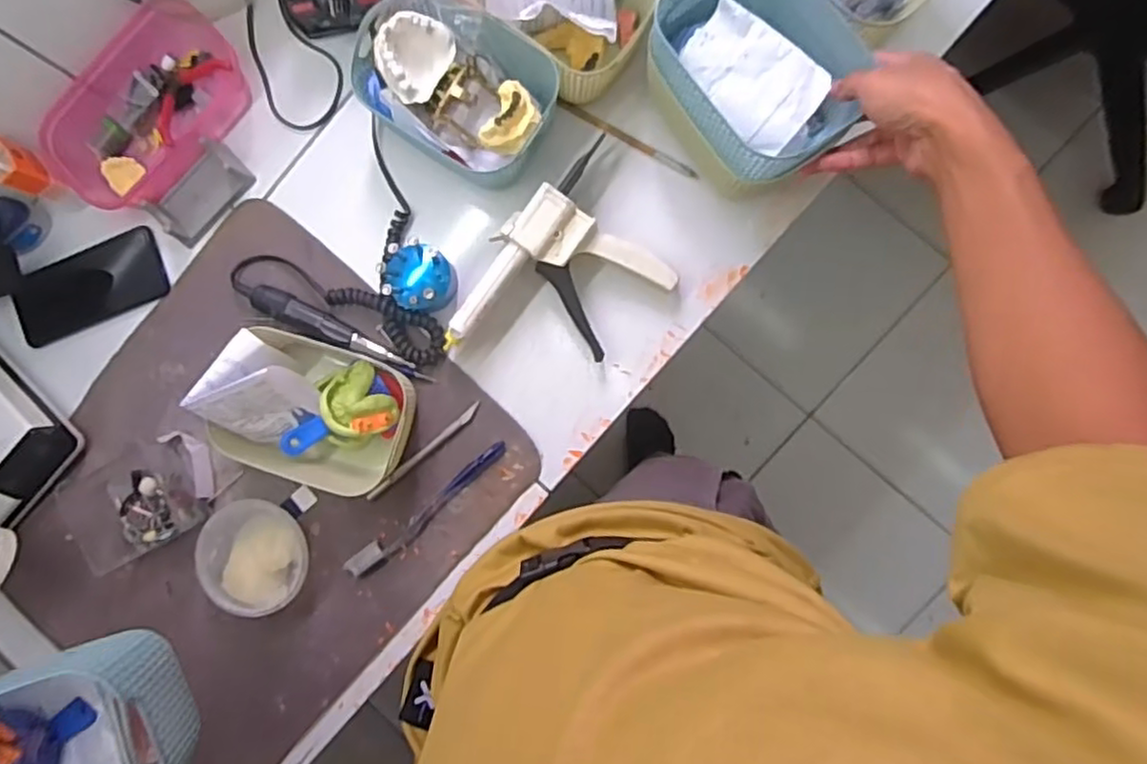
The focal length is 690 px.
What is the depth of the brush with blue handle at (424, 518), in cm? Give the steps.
Edge pixels: (350, 575), (506, 450)
True size: about 19.0 cm
Apparent size = sqrt((506 - 350)^2 + (575 - 450)^2) = 200 px
Depth = focal length * true size / apparent size = 690 * 19.0 / 200 = 65.5 cm
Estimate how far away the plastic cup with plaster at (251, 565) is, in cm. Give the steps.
Edge pixels: (251, 498), (251, 618)
True size: about 11.4 cm
Apparent size = 618 - 498 = 120 px
Depth = focal length * true size / apparent size = 690 * 11.4 / 120 = 65.5 cm
